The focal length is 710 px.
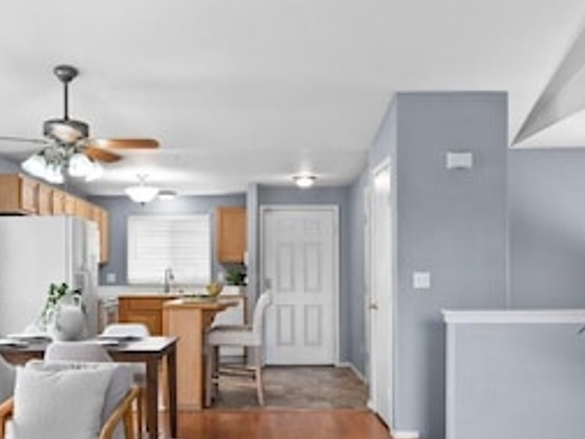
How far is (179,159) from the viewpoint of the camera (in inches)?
275

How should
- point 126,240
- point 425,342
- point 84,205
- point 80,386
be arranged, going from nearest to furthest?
point 80,386 → point 425,342 → point 84,205 → point 126,240

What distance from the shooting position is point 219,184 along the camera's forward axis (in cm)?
876

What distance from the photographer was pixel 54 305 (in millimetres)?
4778

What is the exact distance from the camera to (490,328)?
408 cm

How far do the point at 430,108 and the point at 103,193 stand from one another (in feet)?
17.8

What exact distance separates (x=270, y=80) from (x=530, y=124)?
2.24 meters

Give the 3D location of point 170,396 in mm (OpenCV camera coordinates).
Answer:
(-892, 1282, 5023)

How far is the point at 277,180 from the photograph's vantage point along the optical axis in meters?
8.39

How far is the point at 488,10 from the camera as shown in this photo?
4.16 metres

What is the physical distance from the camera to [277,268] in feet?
29.1

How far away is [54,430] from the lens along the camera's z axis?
2.86 meters

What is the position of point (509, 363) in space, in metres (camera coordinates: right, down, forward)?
(1.22, 0.82, 4.06)

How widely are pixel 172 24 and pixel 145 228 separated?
5585mm

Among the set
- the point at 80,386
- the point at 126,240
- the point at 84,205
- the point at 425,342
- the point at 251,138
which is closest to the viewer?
the point at 80,386

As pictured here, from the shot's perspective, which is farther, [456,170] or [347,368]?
[347,368]

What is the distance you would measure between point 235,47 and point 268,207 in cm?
448

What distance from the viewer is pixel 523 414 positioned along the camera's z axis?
406 centimetres

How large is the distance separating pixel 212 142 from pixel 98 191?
10.8ft

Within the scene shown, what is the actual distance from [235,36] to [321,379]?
4.41m

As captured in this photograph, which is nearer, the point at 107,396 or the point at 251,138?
the point at 107,396

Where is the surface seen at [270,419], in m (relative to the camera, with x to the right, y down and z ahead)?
(-0.19, 1.62, 5.64)

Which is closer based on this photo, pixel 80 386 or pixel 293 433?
pixel 80 386
